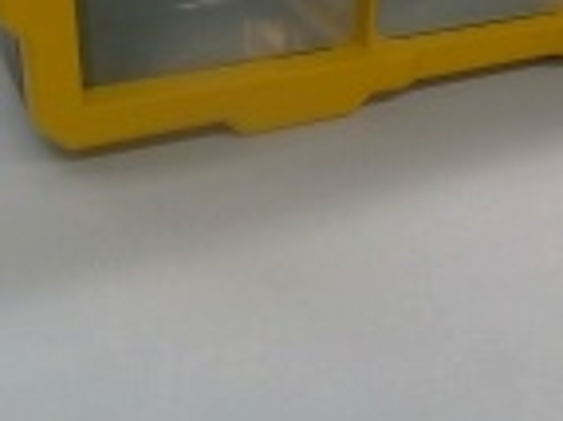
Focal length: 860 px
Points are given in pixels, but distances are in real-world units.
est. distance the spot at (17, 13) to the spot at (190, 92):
0.070 metres.
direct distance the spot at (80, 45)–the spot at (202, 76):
0.048 metres.
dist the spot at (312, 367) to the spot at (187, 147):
0.118 metres.
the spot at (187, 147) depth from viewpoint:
0.320 metres.
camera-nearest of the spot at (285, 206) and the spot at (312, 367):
The spot at (312, 367).
